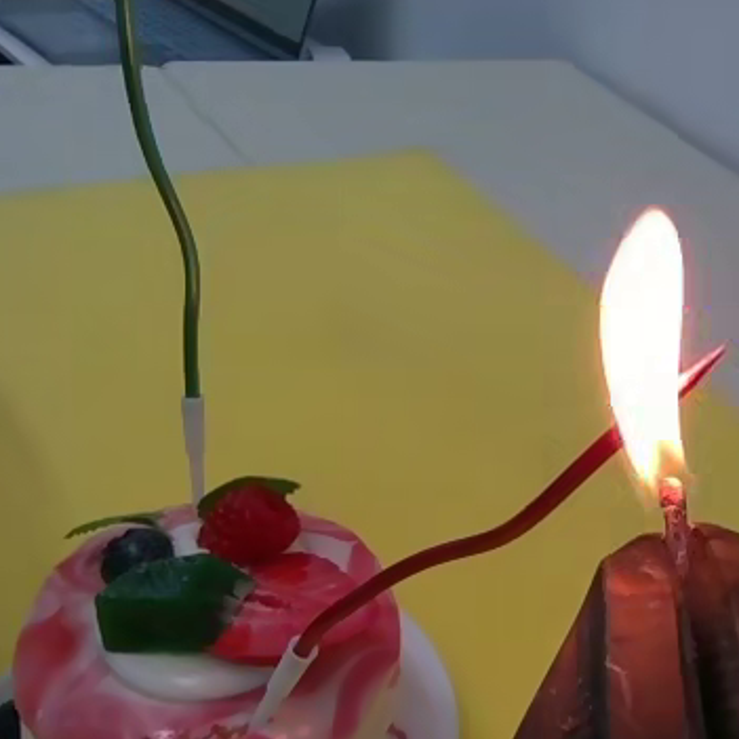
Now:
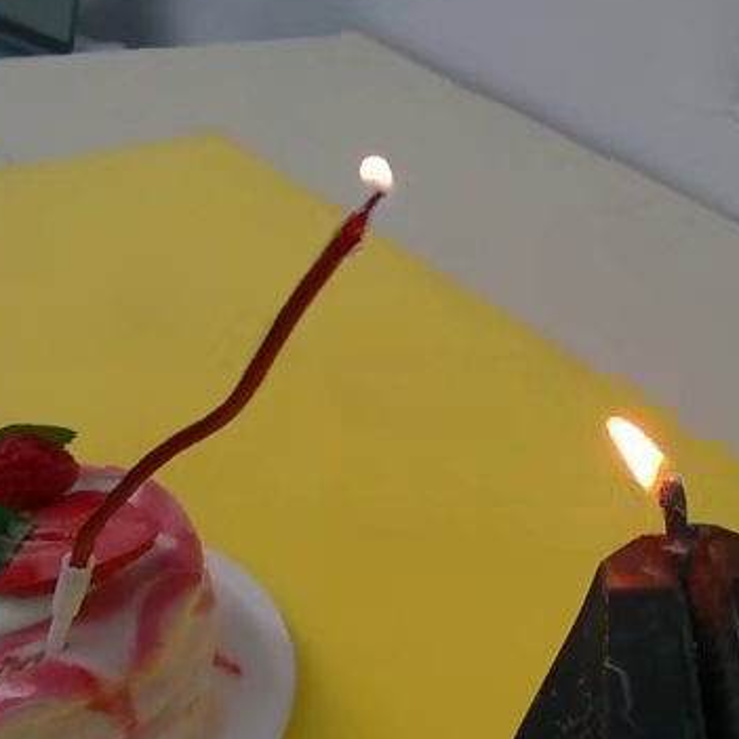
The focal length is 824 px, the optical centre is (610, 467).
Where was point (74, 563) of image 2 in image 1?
[298, 651]
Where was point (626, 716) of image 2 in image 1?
on the gripper
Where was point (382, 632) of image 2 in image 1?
hidden
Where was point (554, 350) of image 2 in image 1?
out of view
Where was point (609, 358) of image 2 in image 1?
out of view
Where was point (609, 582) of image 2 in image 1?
on the gripper
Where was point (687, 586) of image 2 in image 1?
on the gripper
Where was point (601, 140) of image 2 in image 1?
out of view
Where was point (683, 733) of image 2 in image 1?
on the gripper
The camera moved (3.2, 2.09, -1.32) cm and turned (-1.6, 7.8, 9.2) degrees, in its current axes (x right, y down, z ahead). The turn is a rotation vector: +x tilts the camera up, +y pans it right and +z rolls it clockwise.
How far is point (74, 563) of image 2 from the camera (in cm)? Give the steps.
Same point in image 1: (298, 651)
Lens distortion: too large to triangulate
Depth ≈ 15.1 cm
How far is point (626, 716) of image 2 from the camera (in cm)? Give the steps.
Same point in image 1: it moves with the camera, so can't triangulate
Depth ≈ 6.4 cm
